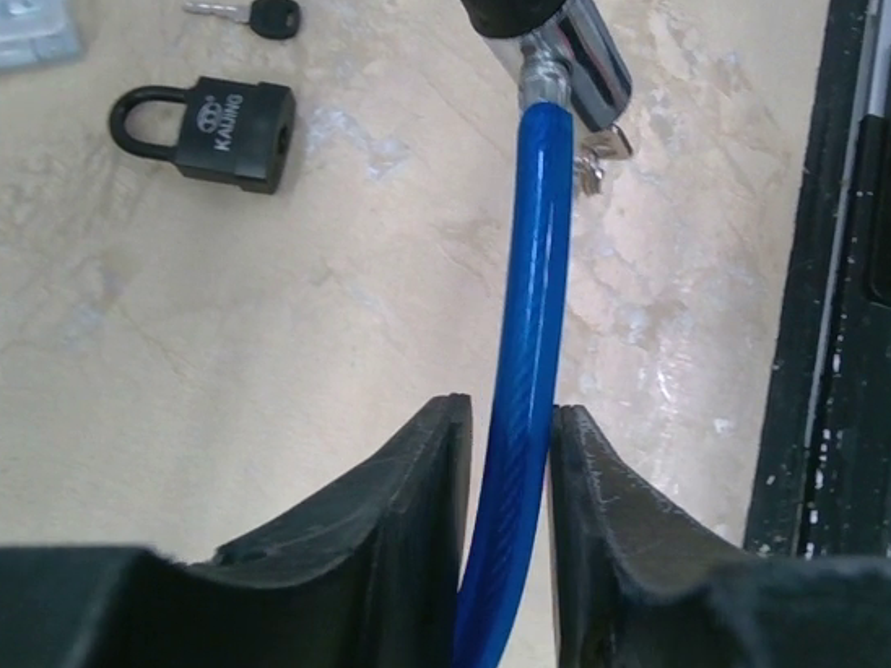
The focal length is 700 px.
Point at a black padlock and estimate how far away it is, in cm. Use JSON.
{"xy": [231, 150], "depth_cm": 35.1}
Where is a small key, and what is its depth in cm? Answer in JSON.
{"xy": [273, 18], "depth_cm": 39.6}
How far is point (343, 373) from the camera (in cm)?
35.8
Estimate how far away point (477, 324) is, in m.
0.379
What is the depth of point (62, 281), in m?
0.343
